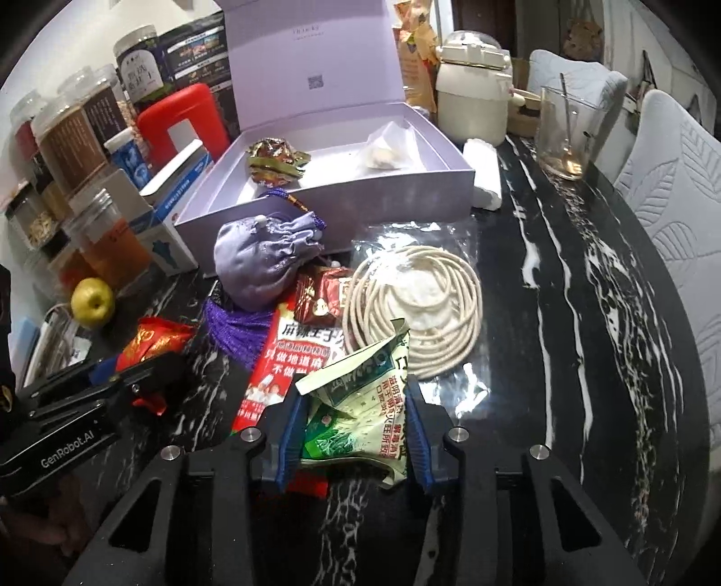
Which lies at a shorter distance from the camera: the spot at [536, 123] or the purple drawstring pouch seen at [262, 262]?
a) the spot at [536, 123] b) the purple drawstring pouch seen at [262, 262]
b)

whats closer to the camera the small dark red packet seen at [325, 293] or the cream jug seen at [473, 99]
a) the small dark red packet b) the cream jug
a)

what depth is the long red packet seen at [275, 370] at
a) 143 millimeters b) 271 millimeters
a)

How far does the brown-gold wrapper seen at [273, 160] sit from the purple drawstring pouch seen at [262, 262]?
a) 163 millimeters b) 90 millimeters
a)

